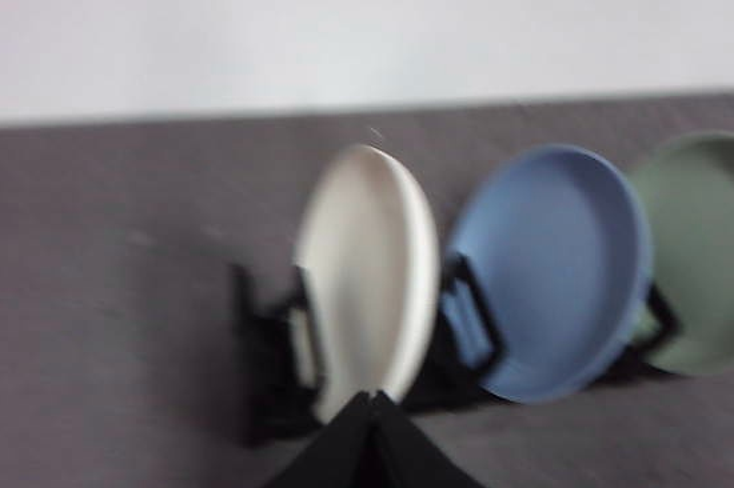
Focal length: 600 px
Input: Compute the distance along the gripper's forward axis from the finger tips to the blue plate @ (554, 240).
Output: Around 0.365m
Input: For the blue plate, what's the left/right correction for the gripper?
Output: Right: 0.147m
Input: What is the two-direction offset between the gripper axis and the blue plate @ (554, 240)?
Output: Right: 0.147m, down: 0.063m
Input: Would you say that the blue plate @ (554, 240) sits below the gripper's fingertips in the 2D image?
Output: No
